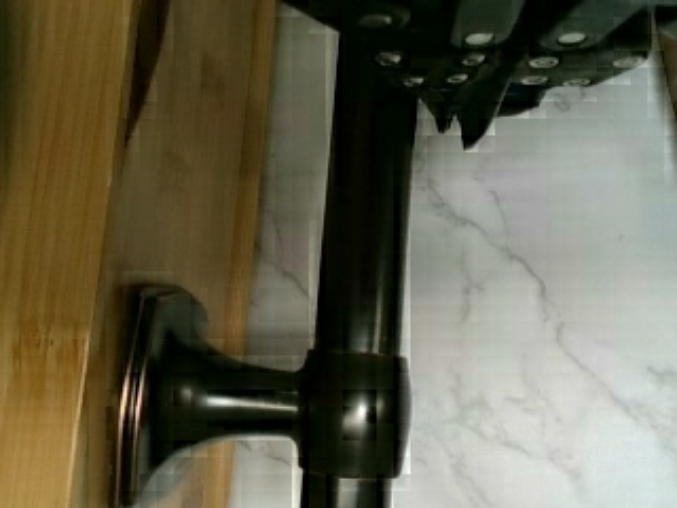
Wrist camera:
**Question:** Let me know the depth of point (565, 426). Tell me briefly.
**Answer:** 23.4 cm or so.

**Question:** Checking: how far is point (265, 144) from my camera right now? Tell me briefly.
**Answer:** The camera is 26.0 cm from point (265, 144).

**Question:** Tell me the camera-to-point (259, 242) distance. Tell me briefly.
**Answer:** 25.4 cm or so.

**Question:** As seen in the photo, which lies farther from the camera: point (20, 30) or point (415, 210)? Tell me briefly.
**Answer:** Point (415, 210) is the farther one.

